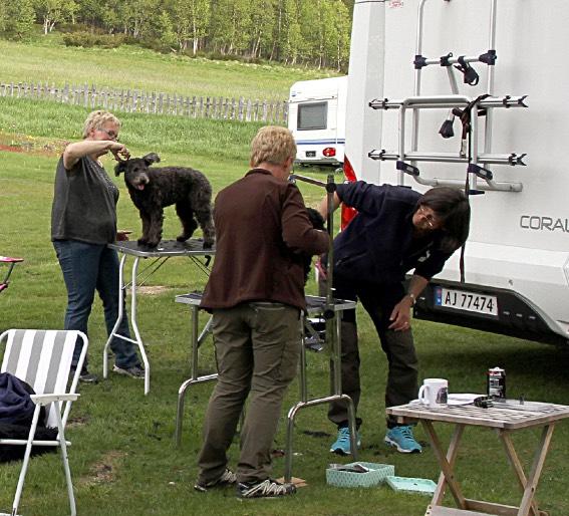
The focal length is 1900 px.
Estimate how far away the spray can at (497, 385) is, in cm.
828.9
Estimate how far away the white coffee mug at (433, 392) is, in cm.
791.8
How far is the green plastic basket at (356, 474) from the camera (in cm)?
936.0
